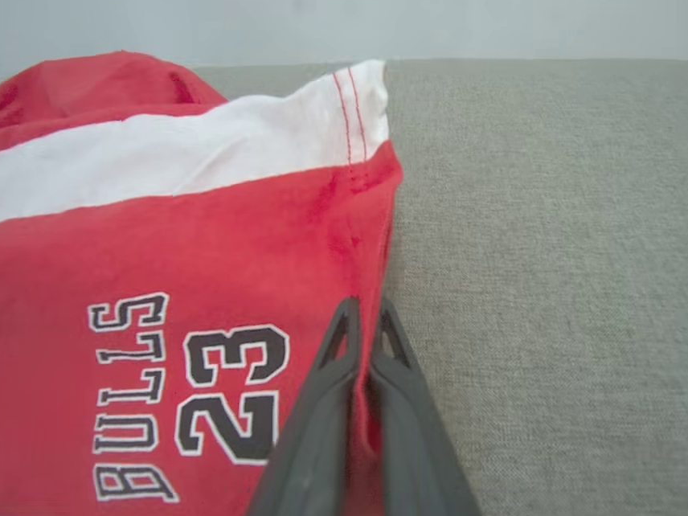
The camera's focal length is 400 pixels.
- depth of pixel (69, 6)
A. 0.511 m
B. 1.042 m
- A. 0.511 m
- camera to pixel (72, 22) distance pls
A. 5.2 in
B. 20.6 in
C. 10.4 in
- B. 20.6 in
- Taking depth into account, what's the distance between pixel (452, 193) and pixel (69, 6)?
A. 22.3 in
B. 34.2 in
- A. 22.3 in
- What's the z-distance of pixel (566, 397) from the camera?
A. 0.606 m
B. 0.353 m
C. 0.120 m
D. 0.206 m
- C. 0.120 m
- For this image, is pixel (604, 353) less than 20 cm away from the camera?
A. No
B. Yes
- B. Yes
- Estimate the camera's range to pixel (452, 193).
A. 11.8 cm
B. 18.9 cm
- B. 18.9 cm
